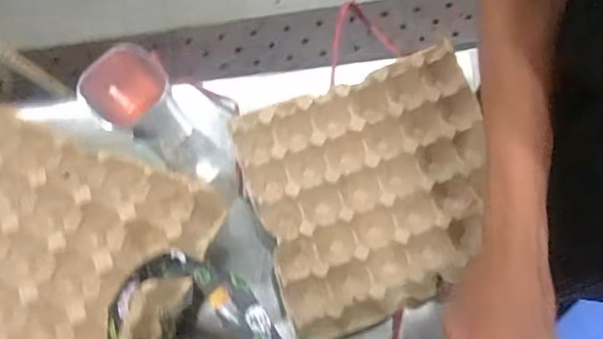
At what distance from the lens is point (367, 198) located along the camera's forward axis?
0.67 metres

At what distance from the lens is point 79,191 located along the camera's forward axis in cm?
56.7

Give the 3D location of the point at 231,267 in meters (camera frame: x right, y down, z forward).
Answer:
(-0.087, 0.126, 0.723)

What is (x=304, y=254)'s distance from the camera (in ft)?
2.18

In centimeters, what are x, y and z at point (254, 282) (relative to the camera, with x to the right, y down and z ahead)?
(-5.8, 14.3, 71.6)

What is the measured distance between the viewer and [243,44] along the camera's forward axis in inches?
65.94

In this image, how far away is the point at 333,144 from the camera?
0.68 m

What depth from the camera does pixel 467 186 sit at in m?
0.63

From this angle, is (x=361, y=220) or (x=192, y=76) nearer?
(x=361, y=220)

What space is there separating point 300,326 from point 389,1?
1.25m

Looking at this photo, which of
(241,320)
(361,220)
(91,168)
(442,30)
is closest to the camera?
(241,320)

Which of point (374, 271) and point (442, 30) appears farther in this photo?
point (442, 30)

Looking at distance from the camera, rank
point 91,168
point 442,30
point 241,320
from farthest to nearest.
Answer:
point 442,30 → point 91,168 → point 241,320

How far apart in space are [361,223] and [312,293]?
0.329ft

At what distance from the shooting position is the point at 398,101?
0.68 m

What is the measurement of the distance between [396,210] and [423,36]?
3.537 feet

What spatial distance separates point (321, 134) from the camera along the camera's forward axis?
65.9 cm

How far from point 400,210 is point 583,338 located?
56.4cm

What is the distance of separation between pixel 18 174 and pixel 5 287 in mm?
111

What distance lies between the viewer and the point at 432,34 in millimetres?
1614

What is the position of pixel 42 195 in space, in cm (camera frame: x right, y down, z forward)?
(-24.5, 2.6, 56.7)

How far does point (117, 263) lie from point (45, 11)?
5.017ft

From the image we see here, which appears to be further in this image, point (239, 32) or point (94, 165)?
point (239, 32)
